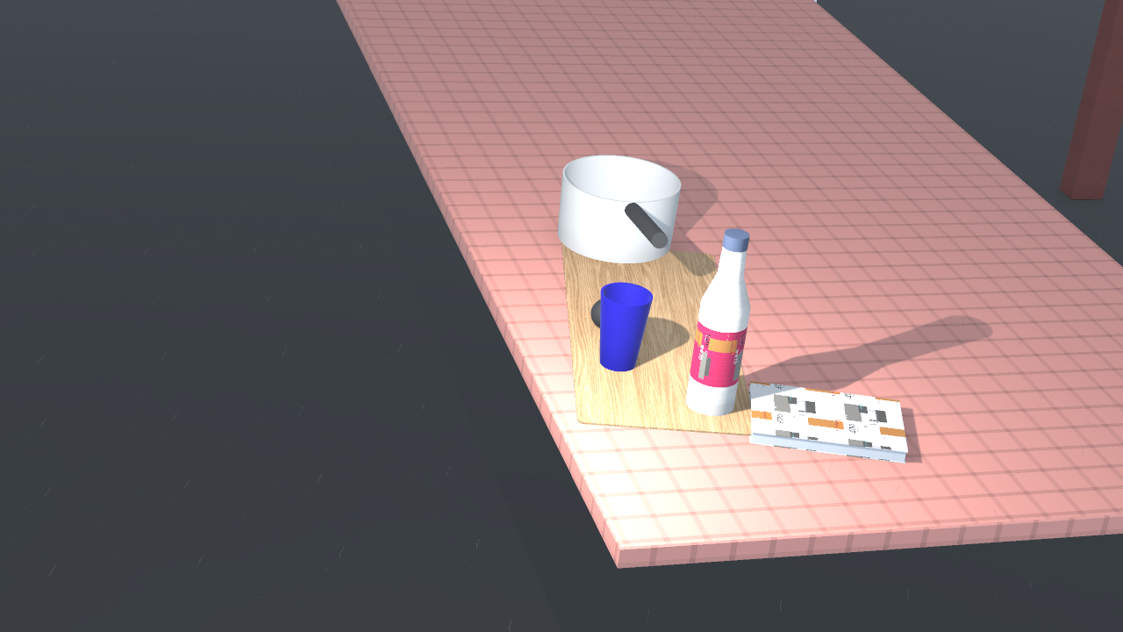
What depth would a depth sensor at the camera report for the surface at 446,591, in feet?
~9.8 feet

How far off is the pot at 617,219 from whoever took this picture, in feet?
~8.7 feet

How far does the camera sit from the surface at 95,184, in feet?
~13.8 feet

